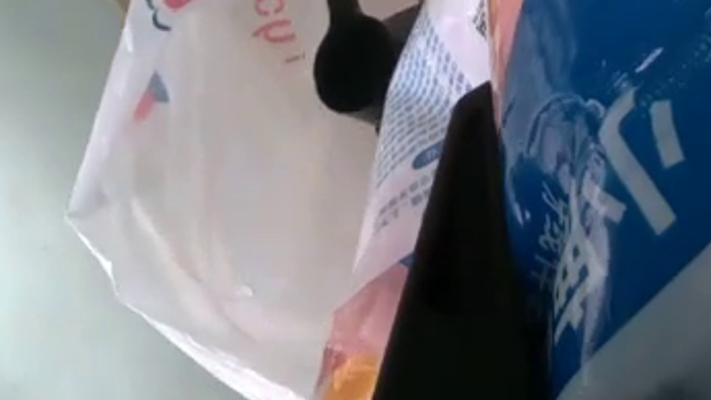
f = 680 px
What is the true 3D distance from the point at (64, 17) to the point at (297, 248)? I need it in mm. Number only.
1923

How much more distant from the viewpoint is the point at (34, 17) than the point at (365, 89)? I need it in mm. Number only.
1828

Given 330 mm, is the point at (297, 248) nearer the camera than that? Answer yes or no.
Yes

Depth reading at the point at (505, 188)? I need it in mm. Number only.
85

Distance, the point at (505, 188) to the point at (40, 277)? I need it in mm. Number only.
1924

Depth check: is the point at (466, 396) in front of the point at (64, 17) from the camera's point of view? Answer yes or no.
Yes

distance from the point at (466, 396) to the point at (365, 89)? I need it in mm. Number only.
143

